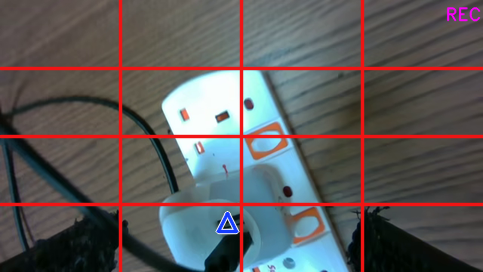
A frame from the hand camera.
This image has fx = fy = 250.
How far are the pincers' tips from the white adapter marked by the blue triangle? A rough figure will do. approx. 22 millimeters
